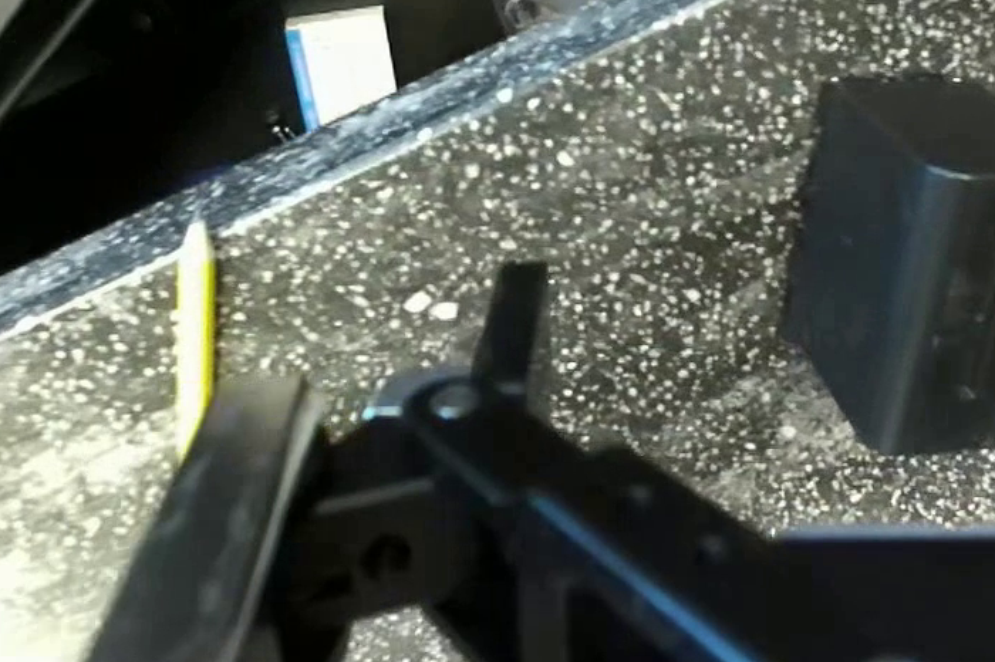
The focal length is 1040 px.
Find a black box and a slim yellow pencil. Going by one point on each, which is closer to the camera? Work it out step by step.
Black box: pixel (940, 178), depth ≈ 21.4 cm
Slim yellow pencil: pixel (194, 299), depth ≈ 23.8 cm
Compare the depths: 21.4 < 23.8
Closer to the camera: black box
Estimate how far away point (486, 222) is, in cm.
25.4
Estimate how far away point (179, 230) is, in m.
0.246
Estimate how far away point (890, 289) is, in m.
0.229
